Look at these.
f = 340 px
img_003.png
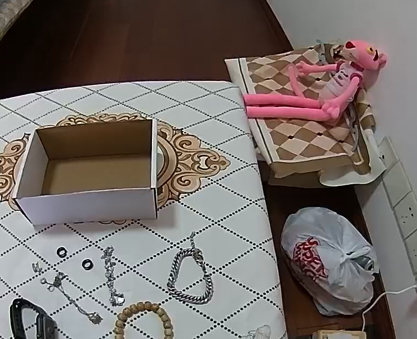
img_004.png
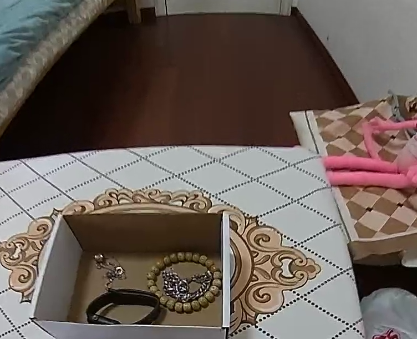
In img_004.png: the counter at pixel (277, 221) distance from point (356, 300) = 138 millimetres
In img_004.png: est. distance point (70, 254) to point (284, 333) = 251 millimetres
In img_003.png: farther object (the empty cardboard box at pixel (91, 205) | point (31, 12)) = Point (31, 12)
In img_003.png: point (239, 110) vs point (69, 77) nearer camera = Point (239, 110)
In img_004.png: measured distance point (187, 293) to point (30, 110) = 1499 millimetres
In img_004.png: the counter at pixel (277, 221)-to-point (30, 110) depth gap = 1083 millimetres
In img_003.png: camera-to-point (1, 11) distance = 906 millimetres
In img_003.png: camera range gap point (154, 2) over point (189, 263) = 1470 millimetres
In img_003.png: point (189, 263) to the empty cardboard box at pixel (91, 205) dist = 145 millimetres
